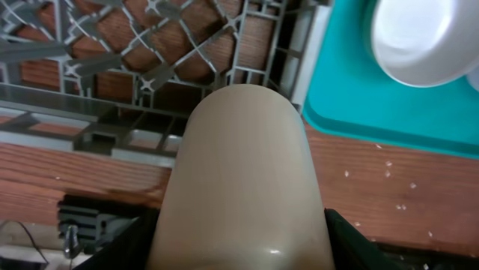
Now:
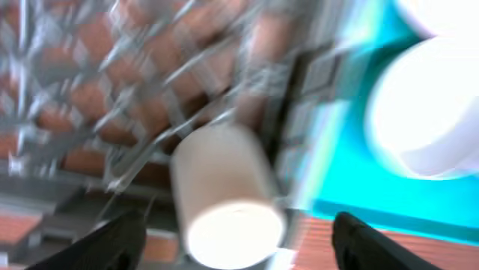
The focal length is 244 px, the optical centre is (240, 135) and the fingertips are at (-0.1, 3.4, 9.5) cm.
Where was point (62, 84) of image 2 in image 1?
[91, 16]
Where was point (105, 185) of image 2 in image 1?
[134, 107]
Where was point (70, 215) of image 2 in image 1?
[110, 124]
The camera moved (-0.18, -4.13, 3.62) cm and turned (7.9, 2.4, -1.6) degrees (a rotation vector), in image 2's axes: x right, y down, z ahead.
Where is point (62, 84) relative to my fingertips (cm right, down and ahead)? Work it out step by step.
In image 1: (91, 16)
Lens distortion: small
Corrected for the turn = (91, 16) rotated by (-7.9, -2.4, 1.6) degrees = (88, 49)
Disparity in y = 49 - 84 = -35 px
Pixels from centre = 49 - 135 = -86 px
Depth = (focal length · move down - pixels from centre · move ahead) / disparity = (244 · (-4.13) - (-86) · 3.62) / (-35) = (-1007.72 - (-311.32)) / (-35) = -696.4 / (-35) = 19.9 cm
Right of the camera ≈ -14.7 cm
Down from the camera ≈ -4.3 cm
Offset = (right, down, depth) - fingertips = (-14.7, -4.3, 19.9) - (-0.1, 3.4, 9.5) = (-14.6, -7.7, 10.4) cm
Between the fingers? no
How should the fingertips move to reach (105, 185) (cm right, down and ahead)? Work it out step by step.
In image 1: (134, 107)
Lens distortion: small
Corrected for the turn = (134, 107) rotated by (-7.9, -2.4, 1.6) degrees = (123, 137)
Disparity in y = 137 - 185 = -48 px
Pixels from centre = 137 - 135 = 2 px
Depth = (focal length · move down - pixels from centre · move ahead) / disparity = (244 · (-4.13) - 2 · 3.62) / (-48) = (-1007.72 - 7.24) / (-48) = -1014.96 / (-48) = 21.1 cm
Right of the camera = (x - centre x) · depth / focal length = (105 - 240) · 21.1 / 244 = -11.7 cm
Down from the camera = (y - centre y) · depth / focal length = (185 - 135) · 21.1 / 244 = 4.3 cm
Offset = (right, down, depth) - fingertips = (-11.7, 4.3, 21.1) - (-0.1, 3.4, 9.5) = (-11.6, 0.9, 11.6) cm
Between the fingers? no
